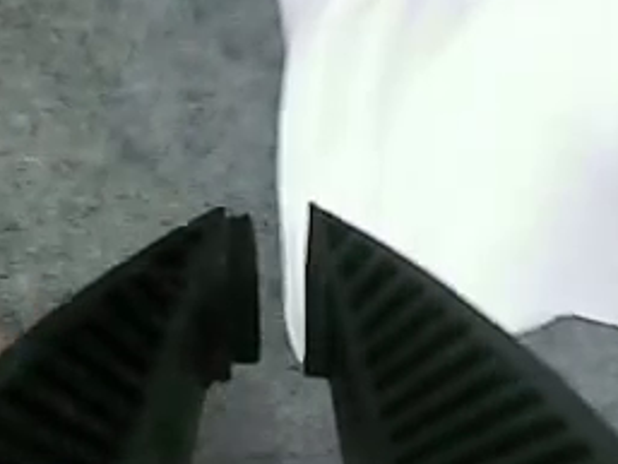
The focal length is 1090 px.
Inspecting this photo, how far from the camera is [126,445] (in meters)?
0.10

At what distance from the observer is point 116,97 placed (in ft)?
0.72

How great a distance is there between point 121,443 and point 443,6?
0.13m

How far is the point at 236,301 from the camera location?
0.13m

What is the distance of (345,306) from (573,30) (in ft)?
0.36

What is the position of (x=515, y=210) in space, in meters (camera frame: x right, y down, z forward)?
(0.042, -0.004, 0.222)

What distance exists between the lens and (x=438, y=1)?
0.666ft

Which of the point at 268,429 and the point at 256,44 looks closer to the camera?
the point at 256,44

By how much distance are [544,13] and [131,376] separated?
0.427 ft

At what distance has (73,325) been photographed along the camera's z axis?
0.11m

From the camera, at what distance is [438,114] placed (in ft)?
0.70

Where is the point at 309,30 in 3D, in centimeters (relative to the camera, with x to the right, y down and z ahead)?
(0.0, -3.9, 20.8)

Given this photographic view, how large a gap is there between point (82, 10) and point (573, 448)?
0.15m

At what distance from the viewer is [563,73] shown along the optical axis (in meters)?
0.21

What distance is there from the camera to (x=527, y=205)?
0.725ft

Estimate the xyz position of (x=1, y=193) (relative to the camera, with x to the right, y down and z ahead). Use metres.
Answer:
(-0.065, -0.008, 0.233)

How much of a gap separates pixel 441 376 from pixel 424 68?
11.5 cm

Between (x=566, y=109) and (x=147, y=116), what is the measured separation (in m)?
0.08

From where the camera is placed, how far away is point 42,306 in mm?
248

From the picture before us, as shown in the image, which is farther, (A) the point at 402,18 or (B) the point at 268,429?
(B) the point at 268,429
